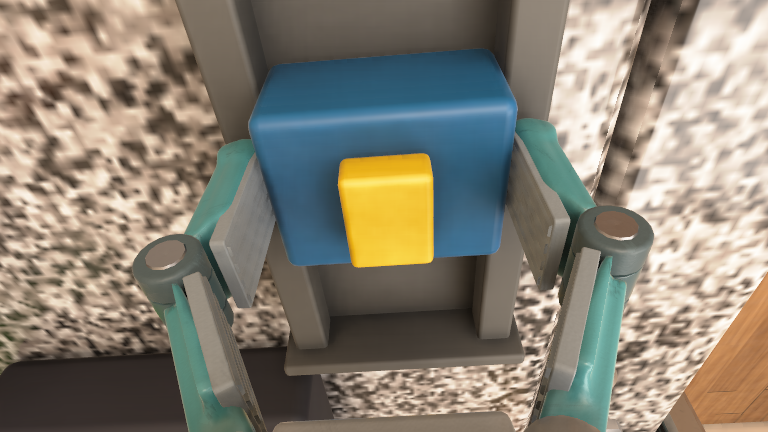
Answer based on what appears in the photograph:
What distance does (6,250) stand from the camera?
21.2 centimetres

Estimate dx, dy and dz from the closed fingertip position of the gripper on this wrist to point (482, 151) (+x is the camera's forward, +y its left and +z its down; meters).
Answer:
(-0.013, -0.025, -0.007)

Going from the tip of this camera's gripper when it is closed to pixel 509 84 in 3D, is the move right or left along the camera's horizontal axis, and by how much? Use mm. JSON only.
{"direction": "right", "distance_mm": 35}

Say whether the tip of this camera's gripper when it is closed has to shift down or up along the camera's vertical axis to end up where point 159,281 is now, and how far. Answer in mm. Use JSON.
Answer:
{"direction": "down", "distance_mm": 24}

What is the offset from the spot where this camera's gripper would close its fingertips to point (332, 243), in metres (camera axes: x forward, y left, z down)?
(0.008, 0.017, 0.019)

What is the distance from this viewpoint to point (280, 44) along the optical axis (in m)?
0.141

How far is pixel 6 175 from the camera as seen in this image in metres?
0.184

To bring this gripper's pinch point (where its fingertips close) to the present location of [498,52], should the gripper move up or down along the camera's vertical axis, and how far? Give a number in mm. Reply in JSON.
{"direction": "up", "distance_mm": 38}

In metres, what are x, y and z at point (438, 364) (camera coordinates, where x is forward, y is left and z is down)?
(0.210, -0.025, 0.067)

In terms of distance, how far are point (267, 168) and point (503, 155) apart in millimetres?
64

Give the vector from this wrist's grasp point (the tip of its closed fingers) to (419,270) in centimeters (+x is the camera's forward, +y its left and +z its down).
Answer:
(7.4, -1.5, 3.5)

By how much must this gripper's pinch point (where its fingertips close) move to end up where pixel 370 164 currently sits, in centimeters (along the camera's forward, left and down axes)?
(-1.7, 0.4, -0.3)

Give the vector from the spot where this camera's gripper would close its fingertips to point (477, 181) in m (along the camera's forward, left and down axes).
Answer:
(-0.007, -0.025, 0.001)

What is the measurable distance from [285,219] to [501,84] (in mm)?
72

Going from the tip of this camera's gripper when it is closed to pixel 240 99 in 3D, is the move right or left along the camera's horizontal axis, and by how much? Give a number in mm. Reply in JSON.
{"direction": "left", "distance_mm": 42}

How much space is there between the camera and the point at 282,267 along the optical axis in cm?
18.1

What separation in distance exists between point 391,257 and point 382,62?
57mm

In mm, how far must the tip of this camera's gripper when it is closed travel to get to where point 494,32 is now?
56

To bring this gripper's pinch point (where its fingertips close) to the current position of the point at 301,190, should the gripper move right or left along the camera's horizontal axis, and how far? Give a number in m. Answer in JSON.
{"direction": "left", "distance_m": 0.024}

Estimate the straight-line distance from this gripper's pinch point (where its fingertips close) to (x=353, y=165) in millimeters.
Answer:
19
